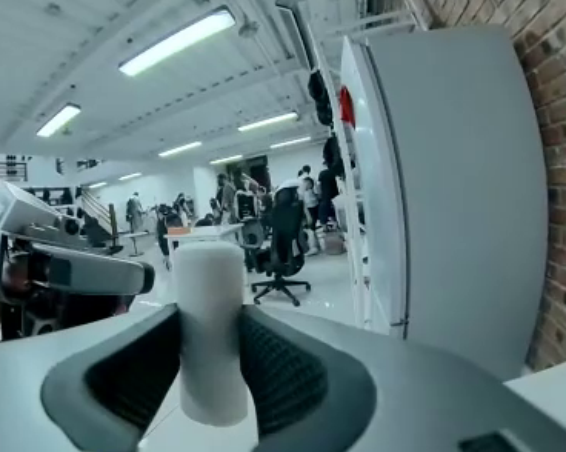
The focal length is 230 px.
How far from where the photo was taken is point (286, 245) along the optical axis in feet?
7.712

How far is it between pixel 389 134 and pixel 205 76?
120.73 inches

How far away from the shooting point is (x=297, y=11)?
161.9 cm

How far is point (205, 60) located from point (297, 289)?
9.986 feet

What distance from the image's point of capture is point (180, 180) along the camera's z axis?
3787mm

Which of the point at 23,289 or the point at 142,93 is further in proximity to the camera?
the point at 142,93

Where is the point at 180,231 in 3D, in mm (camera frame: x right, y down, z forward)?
(-1109, 83, 2389)

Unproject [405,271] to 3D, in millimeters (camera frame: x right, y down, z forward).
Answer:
(358, 135, 689)

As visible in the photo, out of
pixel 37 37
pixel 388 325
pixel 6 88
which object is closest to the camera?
pixel 388 325

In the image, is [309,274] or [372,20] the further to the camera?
[309,274]

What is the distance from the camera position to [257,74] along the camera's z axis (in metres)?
2.935

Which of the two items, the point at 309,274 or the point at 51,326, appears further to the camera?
the point at 309,274

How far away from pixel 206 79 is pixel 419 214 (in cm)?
326.4

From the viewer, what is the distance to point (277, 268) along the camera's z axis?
2.354 meters

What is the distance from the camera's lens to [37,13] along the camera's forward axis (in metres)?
0.679

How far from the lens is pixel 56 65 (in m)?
1.328

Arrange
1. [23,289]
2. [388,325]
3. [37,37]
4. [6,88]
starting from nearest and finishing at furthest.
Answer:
[23,289], [388,325], [37,37], [6,88]

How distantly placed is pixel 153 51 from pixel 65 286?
2279 mm

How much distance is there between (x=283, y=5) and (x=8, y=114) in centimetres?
399.0

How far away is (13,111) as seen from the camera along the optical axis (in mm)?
1535

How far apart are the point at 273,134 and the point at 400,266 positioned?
3947mm

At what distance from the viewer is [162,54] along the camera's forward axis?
1.545 metres

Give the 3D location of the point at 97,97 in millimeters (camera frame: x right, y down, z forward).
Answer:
(-2466, -1768, 2176)
